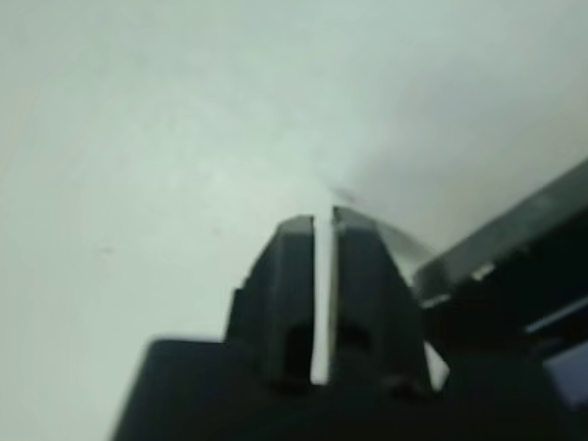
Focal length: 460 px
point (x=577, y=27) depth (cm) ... 10.5
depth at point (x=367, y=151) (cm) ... 12.7
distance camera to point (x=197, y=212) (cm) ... 15.1
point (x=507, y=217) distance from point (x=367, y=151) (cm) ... 4.1
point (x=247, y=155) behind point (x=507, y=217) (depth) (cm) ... 2.4
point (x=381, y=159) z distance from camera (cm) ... 12.7
